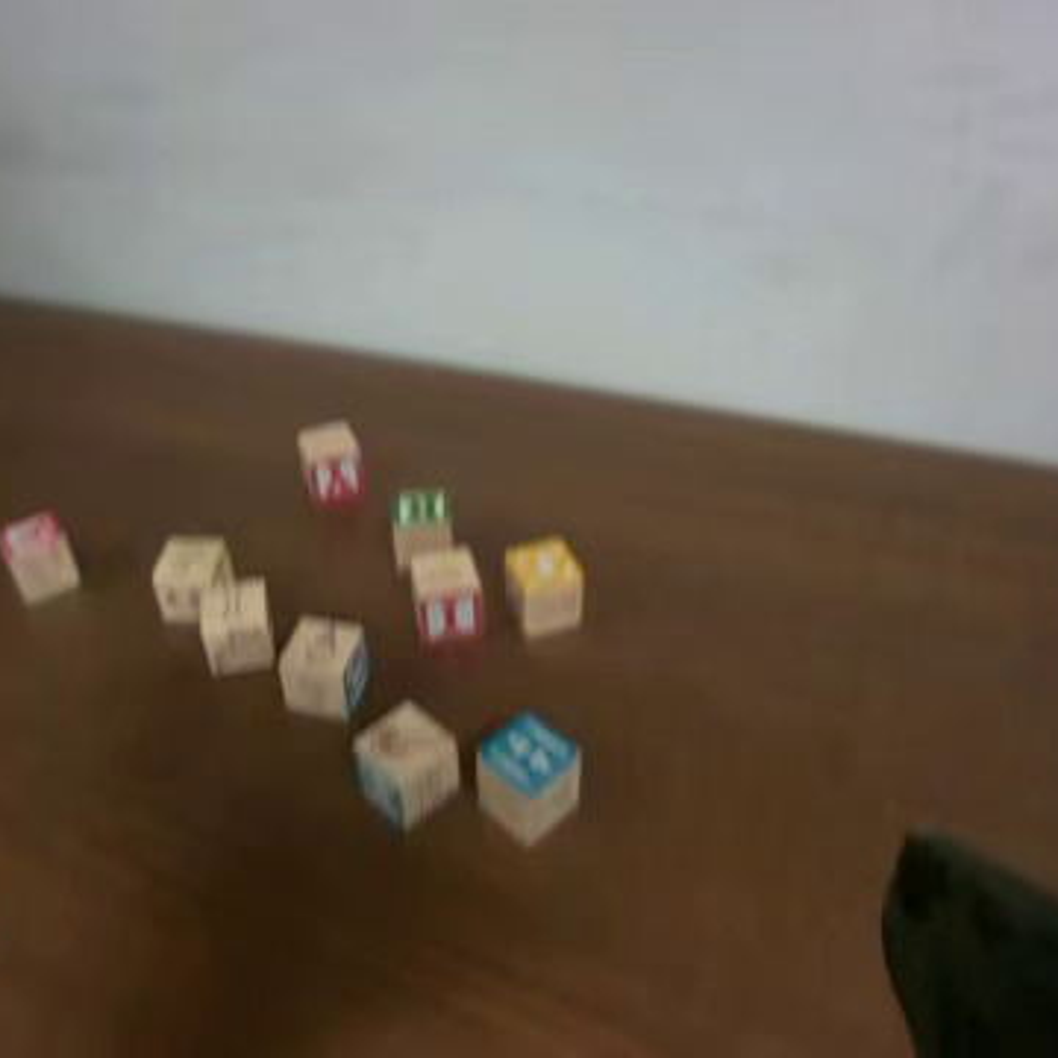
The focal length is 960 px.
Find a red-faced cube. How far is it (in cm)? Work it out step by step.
Position in the image: (327, 442)
Edges: (327, 424), (335, 503)
Size in pixels = √((335 - 327)² + (503 - 424)²) = 79 px
True size ≈ 4.6 cm
Distance from the camera = focal length · true size / size in pixels = 960 · 4.6 / 79 = 55.9 cm
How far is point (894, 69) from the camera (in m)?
0.47
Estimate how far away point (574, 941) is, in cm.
34.1
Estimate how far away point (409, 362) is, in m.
0.69
